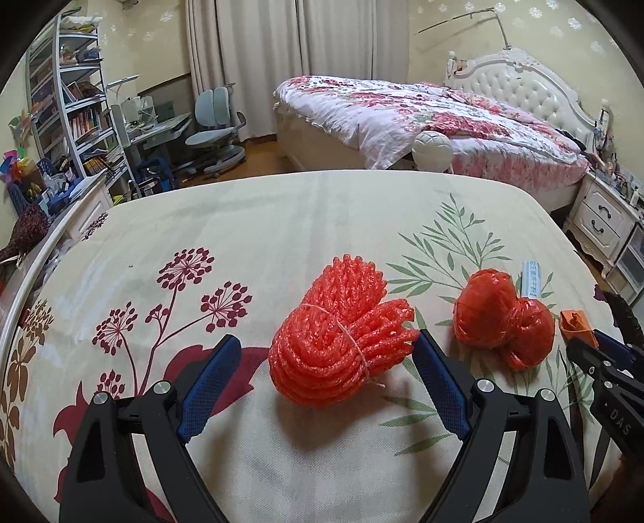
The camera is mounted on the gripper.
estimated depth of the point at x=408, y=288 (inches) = 6
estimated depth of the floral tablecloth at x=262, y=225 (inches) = 9
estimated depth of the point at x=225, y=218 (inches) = 9
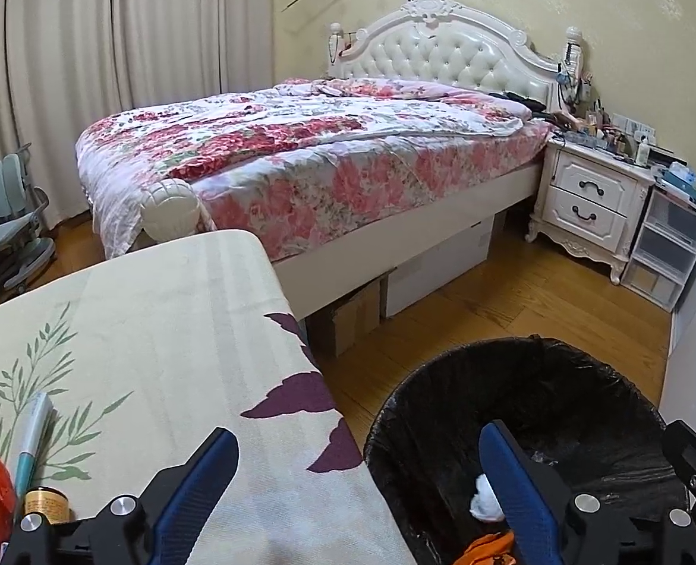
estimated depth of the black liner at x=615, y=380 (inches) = 10
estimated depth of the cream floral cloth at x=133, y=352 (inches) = 8
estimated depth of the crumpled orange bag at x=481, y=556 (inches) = 9
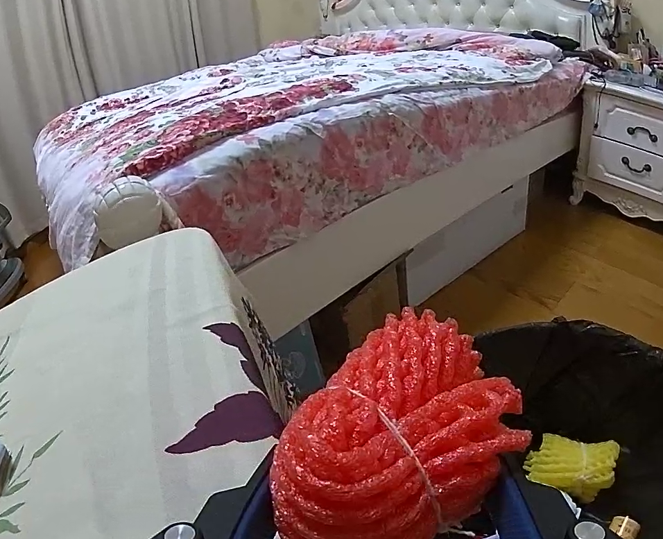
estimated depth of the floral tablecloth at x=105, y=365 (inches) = 8
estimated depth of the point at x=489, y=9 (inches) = 69
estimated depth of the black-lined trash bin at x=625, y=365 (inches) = 10
